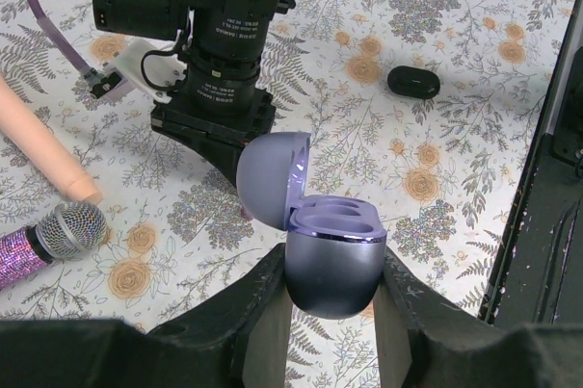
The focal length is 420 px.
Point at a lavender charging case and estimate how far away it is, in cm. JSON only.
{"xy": [337, 233], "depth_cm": 10.4}
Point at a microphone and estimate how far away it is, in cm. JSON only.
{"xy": [67, 233], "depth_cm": 36.8}
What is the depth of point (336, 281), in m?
0.10
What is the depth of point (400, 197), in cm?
47.5
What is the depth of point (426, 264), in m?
0.45
